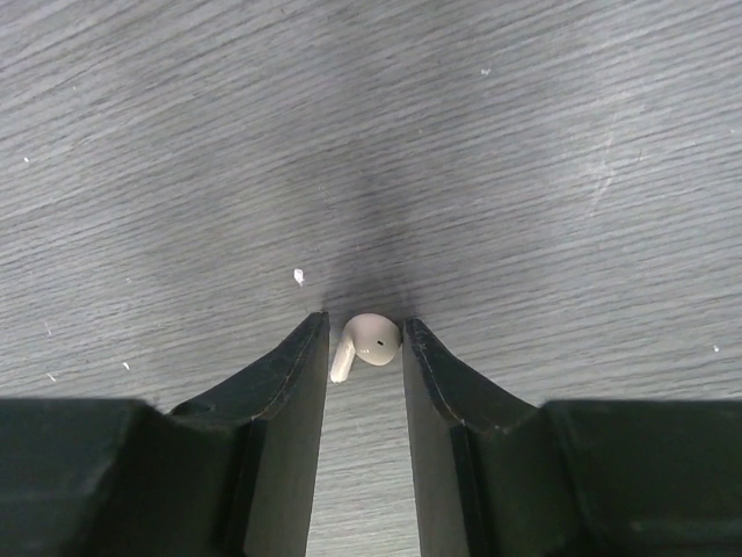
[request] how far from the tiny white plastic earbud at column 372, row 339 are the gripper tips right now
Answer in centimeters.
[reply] 0.4 cm.
